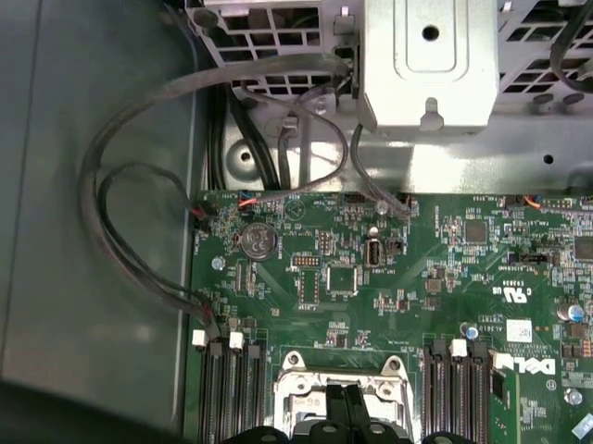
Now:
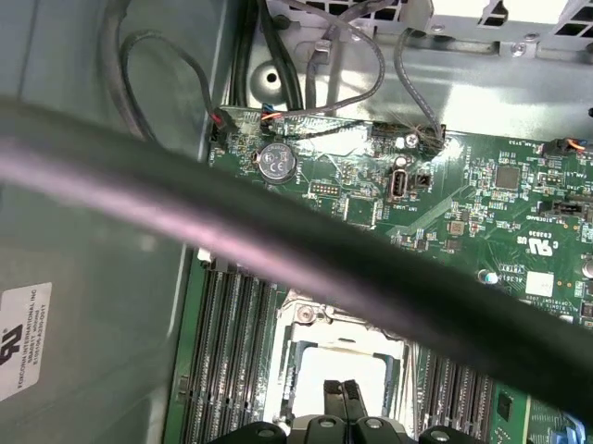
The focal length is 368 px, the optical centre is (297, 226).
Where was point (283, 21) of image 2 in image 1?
[250, 102]
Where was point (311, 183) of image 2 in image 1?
[293, 256]
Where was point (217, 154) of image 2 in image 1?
[201, 237]
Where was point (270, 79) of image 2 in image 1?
[244, 157]
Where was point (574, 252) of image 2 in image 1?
[547, 297]
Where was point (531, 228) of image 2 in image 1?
[504, 278]
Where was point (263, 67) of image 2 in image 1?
[237, 147]
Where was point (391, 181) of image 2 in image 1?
[367, 251]
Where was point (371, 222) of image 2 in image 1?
[353, 288]
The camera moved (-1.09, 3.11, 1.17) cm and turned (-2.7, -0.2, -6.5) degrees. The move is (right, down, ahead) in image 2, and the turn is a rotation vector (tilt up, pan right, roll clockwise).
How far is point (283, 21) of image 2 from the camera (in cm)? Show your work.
Same point in image 1: (250, 102)
Lens distortion: small
Corrected for the turn = (250, 102) rotated by (2.7, 0.2, 6.5) degrees = (266, 78)
Disparity in y = 78 − 21 = 57 px
Pixels from centre = 78 − 226 = -148 px
Depth = (focal length × move down − pixels from centre × move ahead) / disparity = (368 × 3.11 − (-148) × 1.17) / 57 = (1144.48 − (-173.16)) / 57 = 1317.64 / 57 = 23.1 cm
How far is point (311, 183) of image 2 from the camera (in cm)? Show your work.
Same point in image 1: (293, 256)
Lens distortion: small
Corrected for the turn = (293, 256) rotated by (2.7, 0.2, 6.5) degrees = (292, 238)
Disparity in y = 238 − 183 = 55 px
Pixels from centre = 238 − 226 = 12 px
Depth = (focal length × move down − pixels from centre × move ahead) / disparity = (368 × 3.11 − 12 × 1.17) / 55 = (1144.48 − 14.04) / 55 = 1130.44 / 55 = 20.6 cm
